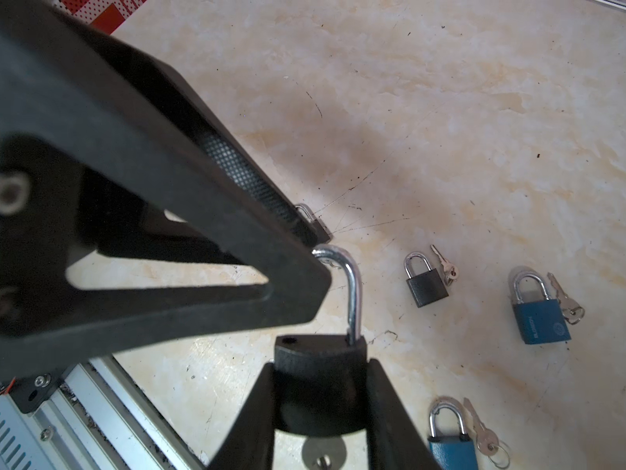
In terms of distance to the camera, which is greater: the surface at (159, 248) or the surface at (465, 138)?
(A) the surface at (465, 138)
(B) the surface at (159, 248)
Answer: (A)
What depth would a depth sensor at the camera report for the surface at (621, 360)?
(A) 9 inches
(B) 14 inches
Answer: (A)
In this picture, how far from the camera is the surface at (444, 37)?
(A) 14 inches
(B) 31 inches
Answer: (A)
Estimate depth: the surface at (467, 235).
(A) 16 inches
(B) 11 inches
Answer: (B)
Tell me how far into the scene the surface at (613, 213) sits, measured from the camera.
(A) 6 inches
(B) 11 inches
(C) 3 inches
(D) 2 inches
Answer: (B)
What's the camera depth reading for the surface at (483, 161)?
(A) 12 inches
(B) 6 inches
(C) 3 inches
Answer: (A)
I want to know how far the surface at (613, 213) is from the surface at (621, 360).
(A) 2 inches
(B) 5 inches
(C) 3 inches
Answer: (B)
